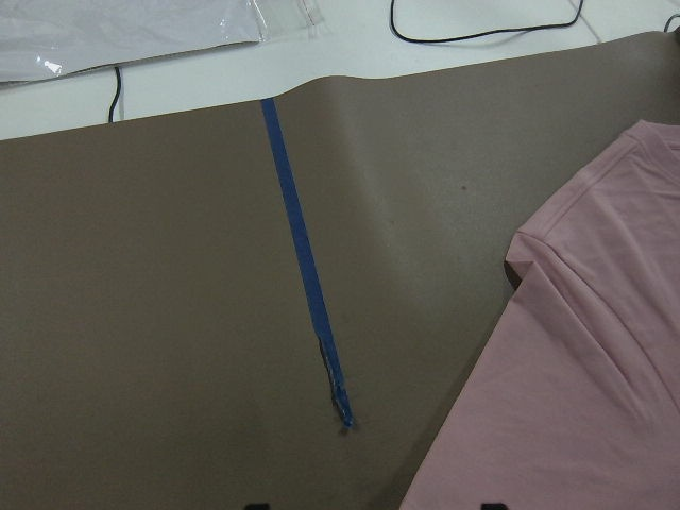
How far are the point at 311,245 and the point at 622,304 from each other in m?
0.20

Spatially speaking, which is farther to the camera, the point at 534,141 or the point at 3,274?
the point at 534,141

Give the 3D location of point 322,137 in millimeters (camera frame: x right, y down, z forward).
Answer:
(-13, -89, 367)

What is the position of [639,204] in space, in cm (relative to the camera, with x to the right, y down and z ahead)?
(20.9, -3.7, 34.5)

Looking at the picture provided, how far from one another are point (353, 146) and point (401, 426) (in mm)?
199

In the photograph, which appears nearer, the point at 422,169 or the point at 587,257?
the point at 587,257

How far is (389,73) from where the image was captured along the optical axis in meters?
0.55

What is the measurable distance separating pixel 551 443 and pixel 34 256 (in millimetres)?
332

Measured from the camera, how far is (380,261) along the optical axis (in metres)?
0.32

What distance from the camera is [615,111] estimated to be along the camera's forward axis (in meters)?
0.39

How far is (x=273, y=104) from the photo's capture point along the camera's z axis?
15.00 inches

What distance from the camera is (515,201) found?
34.5 cm

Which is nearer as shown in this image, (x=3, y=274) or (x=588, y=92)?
(x=3, y=274)

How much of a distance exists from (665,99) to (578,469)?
30.5 cm

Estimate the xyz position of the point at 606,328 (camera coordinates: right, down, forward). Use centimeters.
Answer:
(16.2, 4.3, 30.0)

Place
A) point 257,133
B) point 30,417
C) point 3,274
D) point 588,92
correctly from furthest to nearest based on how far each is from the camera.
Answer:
point 588,92
point 257,133
point 3,274
point 30,417

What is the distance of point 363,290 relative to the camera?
1.016ft

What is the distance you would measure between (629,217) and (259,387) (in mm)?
271

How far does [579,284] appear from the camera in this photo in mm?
313

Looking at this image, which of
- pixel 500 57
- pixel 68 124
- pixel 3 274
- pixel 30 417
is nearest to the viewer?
pixel 30 417

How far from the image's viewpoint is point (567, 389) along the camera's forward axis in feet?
0.93

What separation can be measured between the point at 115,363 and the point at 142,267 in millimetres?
63

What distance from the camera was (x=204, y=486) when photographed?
0.26m
